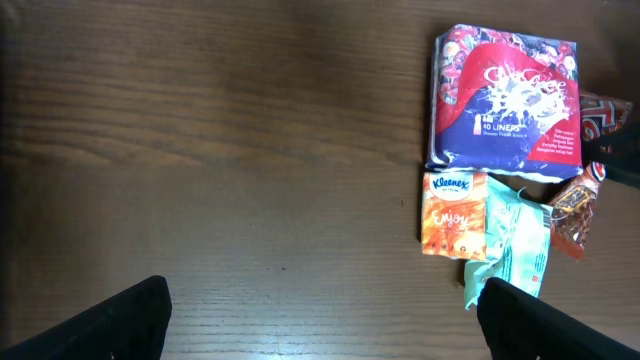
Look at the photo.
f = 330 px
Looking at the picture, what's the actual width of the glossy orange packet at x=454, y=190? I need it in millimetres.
The glossy orange packet at x=454, y=190: about 50 millimetres.
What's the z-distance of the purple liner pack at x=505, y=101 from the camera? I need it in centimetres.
Approximately 26.4 centimetres.
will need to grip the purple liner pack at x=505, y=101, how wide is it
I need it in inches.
That'd be about 4.9 inches.
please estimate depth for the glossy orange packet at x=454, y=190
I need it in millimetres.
The camera is 280 millimetres from the glossy orange packet at x=454, y=190.
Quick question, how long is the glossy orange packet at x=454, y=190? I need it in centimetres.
Probably 7.3 centimetres.
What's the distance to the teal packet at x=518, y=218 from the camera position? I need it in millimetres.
Around 285 millimetres.
